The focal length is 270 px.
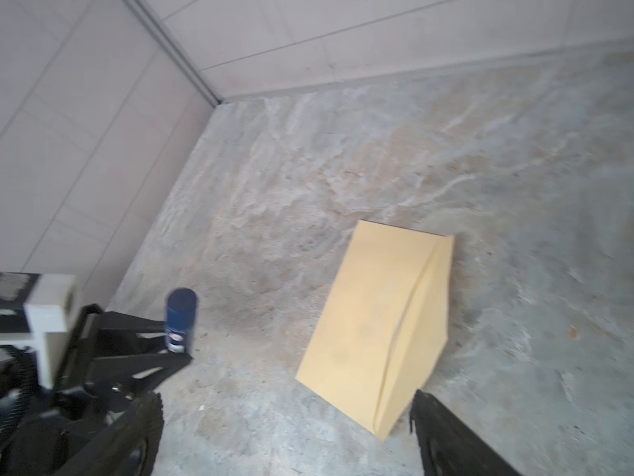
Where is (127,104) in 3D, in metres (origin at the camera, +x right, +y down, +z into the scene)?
(-0.465, -0.304, 0.622)

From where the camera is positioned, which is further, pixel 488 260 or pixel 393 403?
pixel 488 260

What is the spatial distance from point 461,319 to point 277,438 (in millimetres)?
250

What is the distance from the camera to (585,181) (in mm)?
308

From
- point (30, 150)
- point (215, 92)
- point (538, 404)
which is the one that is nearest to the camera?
point (538, 404)

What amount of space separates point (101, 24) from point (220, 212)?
46.7cm

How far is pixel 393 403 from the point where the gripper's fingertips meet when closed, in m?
0.241

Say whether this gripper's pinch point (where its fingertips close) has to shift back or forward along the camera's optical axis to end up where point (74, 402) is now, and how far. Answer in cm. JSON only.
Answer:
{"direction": "forward", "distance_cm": 9.6}

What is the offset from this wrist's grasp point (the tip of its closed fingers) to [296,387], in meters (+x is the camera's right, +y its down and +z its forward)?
(-0.015, 0.124, 0.242)

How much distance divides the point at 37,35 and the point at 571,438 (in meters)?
0.944

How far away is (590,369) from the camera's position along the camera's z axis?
24.5cm

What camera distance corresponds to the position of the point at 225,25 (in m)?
0.569

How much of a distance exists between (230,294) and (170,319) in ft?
0.792

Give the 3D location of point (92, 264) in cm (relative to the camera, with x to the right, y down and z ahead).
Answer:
(-57.3, 6.2, 61.2)

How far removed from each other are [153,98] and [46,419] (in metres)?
0.711

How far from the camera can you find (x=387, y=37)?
0.470 metres

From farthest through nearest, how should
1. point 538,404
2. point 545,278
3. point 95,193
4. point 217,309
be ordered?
point 95,193 > point 217,309 > point 545,278 > point 538,404

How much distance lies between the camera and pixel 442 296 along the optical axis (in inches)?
11.16

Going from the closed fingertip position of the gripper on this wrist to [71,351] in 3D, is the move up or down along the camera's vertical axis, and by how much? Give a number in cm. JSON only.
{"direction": "down", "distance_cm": 3.6}

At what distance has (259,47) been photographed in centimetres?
58.6

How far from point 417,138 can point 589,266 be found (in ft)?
0.773

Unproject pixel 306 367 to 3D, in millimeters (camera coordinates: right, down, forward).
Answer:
(-15, 157, 335)

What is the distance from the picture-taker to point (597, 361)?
24.6 centimetres

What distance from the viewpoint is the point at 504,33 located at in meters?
0.411

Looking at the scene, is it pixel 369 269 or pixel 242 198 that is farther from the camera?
pixel 242 198

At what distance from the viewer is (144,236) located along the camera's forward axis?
0.701 metres

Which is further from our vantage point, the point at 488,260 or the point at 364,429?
the point at 488,260
